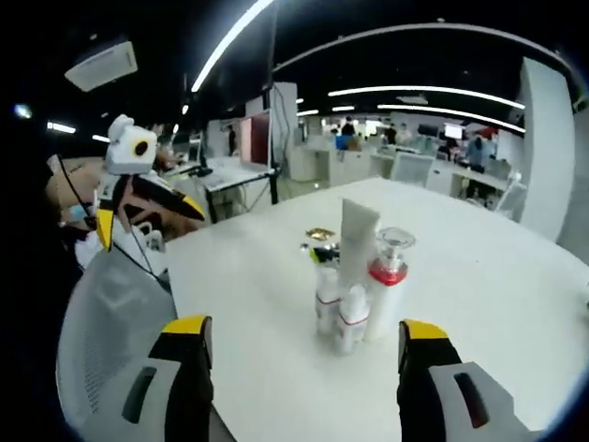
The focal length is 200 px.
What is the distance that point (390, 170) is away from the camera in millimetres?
2377

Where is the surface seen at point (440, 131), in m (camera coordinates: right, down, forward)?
(3.809, -2.436, 3.774)

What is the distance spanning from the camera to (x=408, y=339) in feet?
0.237

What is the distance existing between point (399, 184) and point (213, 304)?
3.525 ft

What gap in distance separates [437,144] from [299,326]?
5558mm

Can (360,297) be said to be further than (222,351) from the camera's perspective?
No

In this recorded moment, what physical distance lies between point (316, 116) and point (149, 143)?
5811mm

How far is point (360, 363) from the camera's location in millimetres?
202

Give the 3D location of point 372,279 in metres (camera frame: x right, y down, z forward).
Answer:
(0.084, 0.063, 0.196)

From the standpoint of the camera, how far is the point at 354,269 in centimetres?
22.5

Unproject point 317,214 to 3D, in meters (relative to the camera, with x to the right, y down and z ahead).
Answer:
(0.079, -0.021, 0.666)

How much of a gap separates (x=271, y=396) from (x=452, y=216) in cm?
80.4

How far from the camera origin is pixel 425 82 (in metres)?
3.063

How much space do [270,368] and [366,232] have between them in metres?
0.215

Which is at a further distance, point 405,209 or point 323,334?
point 405,209

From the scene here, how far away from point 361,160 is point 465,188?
187.1cm

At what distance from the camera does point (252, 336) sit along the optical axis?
0.259 meters

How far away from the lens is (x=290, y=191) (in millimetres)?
3479

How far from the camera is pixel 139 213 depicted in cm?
126.4

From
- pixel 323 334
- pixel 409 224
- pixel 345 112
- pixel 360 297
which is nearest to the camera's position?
pixel 360 297

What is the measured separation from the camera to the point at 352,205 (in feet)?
0.704

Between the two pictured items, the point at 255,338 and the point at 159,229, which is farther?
the point at 159,229

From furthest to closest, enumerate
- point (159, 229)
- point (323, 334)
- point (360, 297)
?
1. point (159, 229)
2. point (323, 334)
3. point (360, 297)
